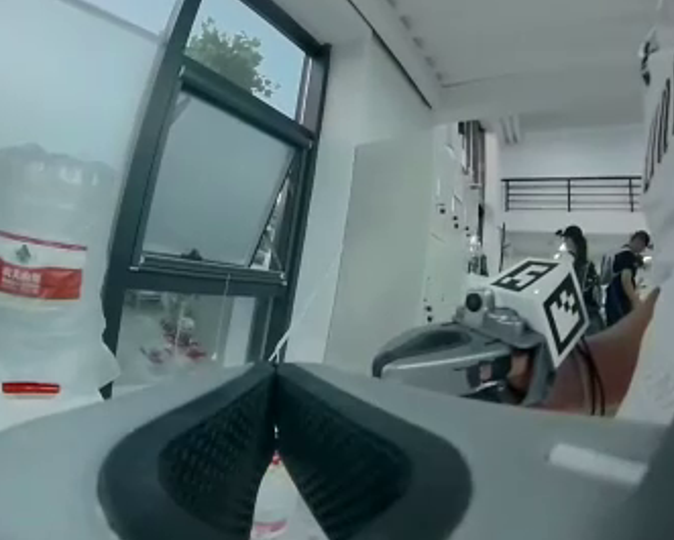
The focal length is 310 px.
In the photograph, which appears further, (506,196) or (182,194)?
(506,196)

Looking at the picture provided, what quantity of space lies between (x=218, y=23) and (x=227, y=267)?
1209mm

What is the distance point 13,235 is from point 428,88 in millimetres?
2783

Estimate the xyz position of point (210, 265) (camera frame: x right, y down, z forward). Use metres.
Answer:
(-0.533, -0.007, 1.240)

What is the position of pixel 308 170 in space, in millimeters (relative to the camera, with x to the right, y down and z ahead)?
(-149, -552, 1640)

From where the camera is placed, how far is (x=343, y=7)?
136.7 cm

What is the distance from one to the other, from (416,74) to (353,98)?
0.914m

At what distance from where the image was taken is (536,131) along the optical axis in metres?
6.585

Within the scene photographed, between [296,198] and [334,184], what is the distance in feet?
0.759

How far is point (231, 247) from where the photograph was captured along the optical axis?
152.0 cm

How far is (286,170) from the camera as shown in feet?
5.412

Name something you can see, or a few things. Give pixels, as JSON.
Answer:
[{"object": "large water jug", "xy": [39, 247]}]

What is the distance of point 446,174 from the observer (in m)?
1.431

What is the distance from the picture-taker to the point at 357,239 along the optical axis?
1482 millimetres

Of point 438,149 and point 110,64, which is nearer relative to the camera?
point 110,64

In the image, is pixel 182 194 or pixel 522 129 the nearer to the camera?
pixel 182 194

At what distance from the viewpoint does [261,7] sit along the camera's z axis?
4.100 feet

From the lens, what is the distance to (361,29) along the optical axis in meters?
1.549
